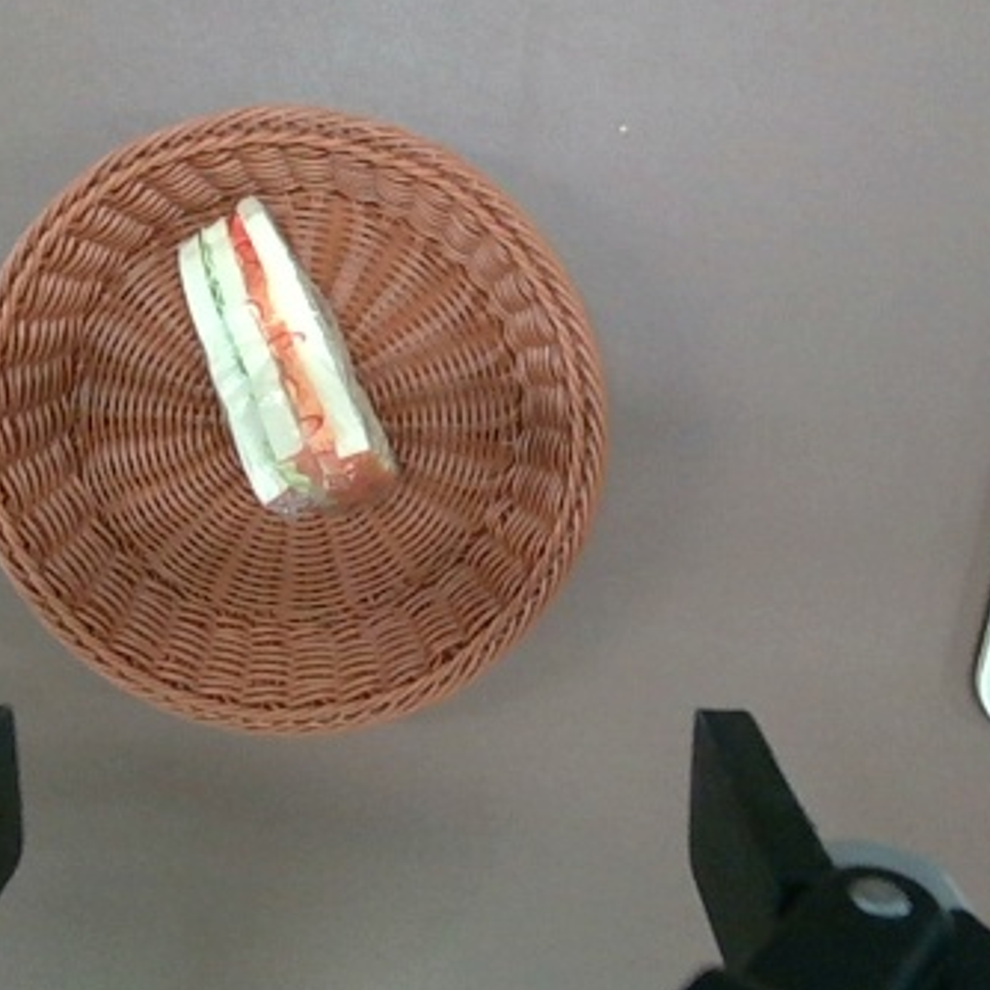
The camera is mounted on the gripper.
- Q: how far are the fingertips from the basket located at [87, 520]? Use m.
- Roughly 0.44 m.
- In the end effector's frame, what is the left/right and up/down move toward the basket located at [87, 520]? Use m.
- Left by 0.16 m / down by 0.09 m.
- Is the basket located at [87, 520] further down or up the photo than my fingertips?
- Up.
